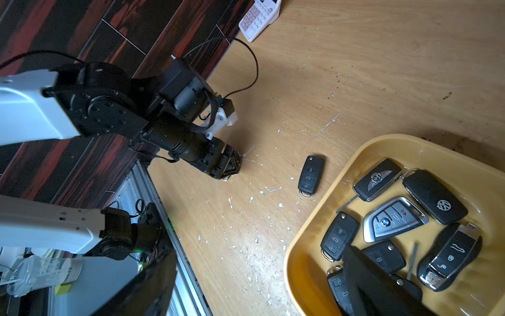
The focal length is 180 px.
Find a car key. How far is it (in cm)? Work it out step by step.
Position in the image: (344, 227)
Opposite edges: (325, 257), (351, 217)
Size in pixels = sqrt((351 - 325)^2 + (257 - 217)^2) = 48 px
True size: about 6.9 cm
Depth = focal length * true size / size in pixels = 180 * 6.9 / 48 = 25.9 cm
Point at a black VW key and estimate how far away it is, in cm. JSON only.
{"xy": [383, 252], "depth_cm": 23.0}
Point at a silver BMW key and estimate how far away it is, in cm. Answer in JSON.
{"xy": [397, 216], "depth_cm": 23.7}
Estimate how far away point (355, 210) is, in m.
0.276
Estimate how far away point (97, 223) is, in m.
0.347
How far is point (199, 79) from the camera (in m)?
0.251
